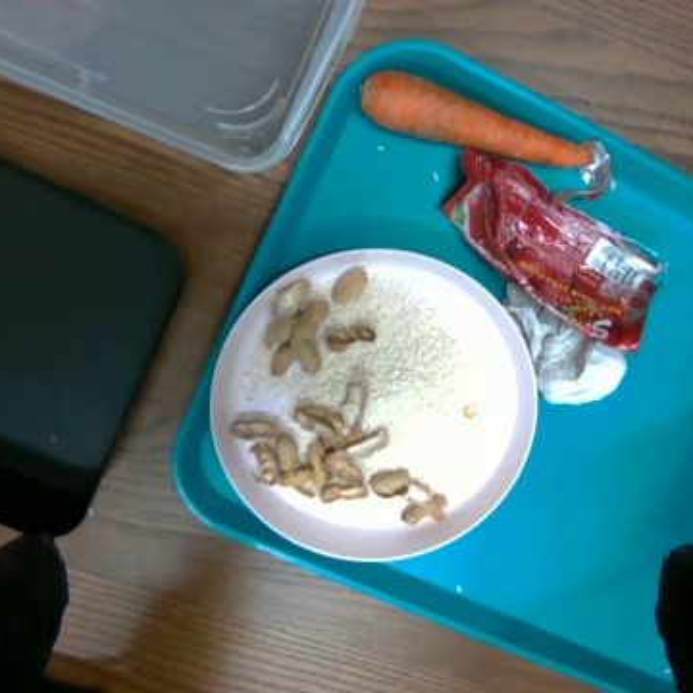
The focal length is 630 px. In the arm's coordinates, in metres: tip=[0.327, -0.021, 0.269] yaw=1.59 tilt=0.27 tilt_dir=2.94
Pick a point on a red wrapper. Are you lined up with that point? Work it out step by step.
Red wrapper: pixel (557, 251)
Where the gripper would land: (333, 316)
Error right in the picture ≈ 0.123 m
Error up in the picture ≈ 0.039 m
Picture right, in the arm's axes = (cos(yaw), sin(yaw)) = (cos(1.59), sin(1.59)) = (-0.019, 1.000)
Picture up, in the arm's axes = (-sin(yaw), cos(yaw)) = (-1.000, -0.019)
Move = error right × picture right + error up × picture up = 0.123 × (-0.019, 1.000) + 0.039 × (-1.000, -0.019) = (-0.041, 0.122) m
New position = tip + move = (0.327, -0.021) + (-0.041, 0.122) = (0.286, 0.101) m
Length of the move = √((-0.041)² + 0.122²) = 0.129 m
Lined up (within 0.02 m)? 0.129 ≥ 0.02, so no
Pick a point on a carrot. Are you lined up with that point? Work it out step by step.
Carrot: pixel (410, 104)
Where the gripper would land: (333, 316)
Error right in the picture ≈ 0.039 m
Error up in the picture ≈ 0.112 m
Picture right, in the arm's axes = (cos(yaw), sin(yaw)) = (cos(1.59), sin(1.59)) = (-0.019, 1.000)
Picture up, in the arm's axes = (-sin(yaw), cos(yaw)) = (-1.000, -0.019)
Move = error right × picture right + error up × picture up = 0.039 × (-0.019, 1.000) + 0.112 × (-1.000, -0.019) = (-0.113, 0.037) m
New position = tip + move = (0.327, -0.021) + (-0.113, 0.037) = (0.214, 0.016) m
Length of the move = √((-0.113)² + 0.037²) = 0.119 m
Lined up (within 0.02 m)? 0.119 ≥ 0.02, so no
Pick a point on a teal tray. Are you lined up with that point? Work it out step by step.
Teal tray: pixel (663, 462)
Where the gripper would land: (333, 316)
Error right in the picture ≈ 0.207 m
Error up in the picture ≈ -0.094 m
Picture right, in the arm's axes = (cos(yaw), sin(yaw)) = (cos(1.59), sin(1.59)) = (-0.019, 1.000)
Picture up, in the arm's axes = (-sin(yaw), cos(yaw)) = (-1.000, -0.019)
Move = error right × picture right + error up × picture up = 0.207 × (-0.019, 1.000) + (-0.094) × (-1.000, -0.019) = (0.090, 0.209) m
New position = tip + move = (0.327, -0.021) + (0.090, 0.209) = (0.417, 0.188) m
Length of the move = √(0.090² + 0.209²) = 0.228 m
Lined up (within 0.02 m)? 0.228 ≥ 0.02, so no
